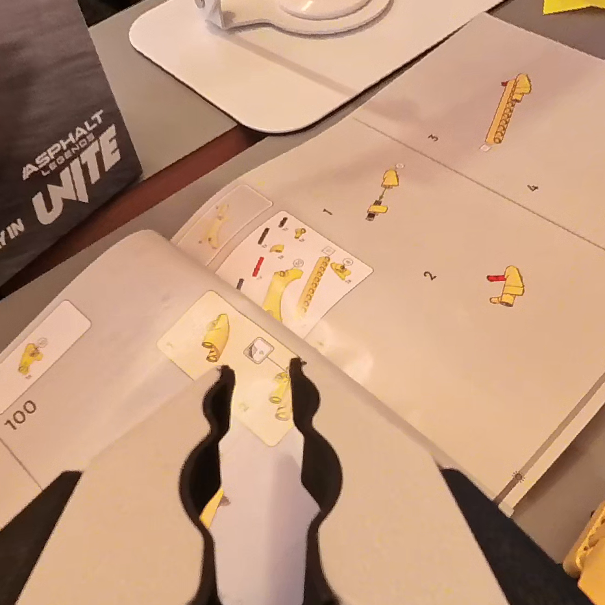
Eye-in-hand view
> How far away does the surface at (362,480) sit from the point where this was shot? In centimeters, please. No need to be exact. Reply in plain English.
Around 9 cm.
> Depth of the surface at (253,507) from the viewer? In centimeters, please. No need to be exact. Reply in plain English.
Looks like 17 cm.
> Ranking the surface at (335,360) and the surface at (486,143) by distance from the camera, which comes out farther? Reply in plain English.
The more distant is the surface at (486,143).
> How far do you reckon the surface at (379,483) is from the surface at (253,507)? In centimeters, please. No need to be exact. Reply in plain English.
Straight line: 9 cm.
> Camera distance of the surface at (379,483)? In centimeters, please. No need to be exact. Reply in plain English.
It's roughly 9 cm from the lens.
> how far the surface at (362,480) from the surface at (335,360)
In centimeters, please. No need to be exact. Reply in plain English.
My estimate is 12 cm.
> Give me the range from the camera to the surface at (556,317). In centimeters, please. No need to be exact. Reply in plain English.
Roughly 23 cm.
> From this vantage point, how far off is the surface at (78,385)? In centimeters, please. No need to be exact. Reply in plain English.
Close to 20 cm.
